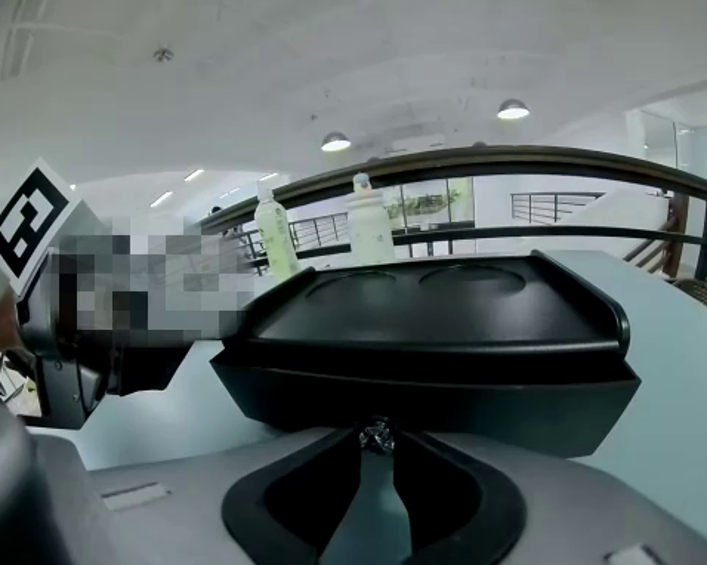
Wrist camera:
The range from the camera to the spot at pixel column 296, row 289 is 22 centimetres.
The estimated depth of the spot at pixel column 496, row 157 from the camera is 48 centimetres.
Relative to the camera, the spot at pixel column 314, row 303 sits at a depth of 18 centimetres.
The distance from the camera to the spot at pixel column 407, row 262 minus the distance to the spot at pixel column 363, row 303 comes out to 7 centimetres.
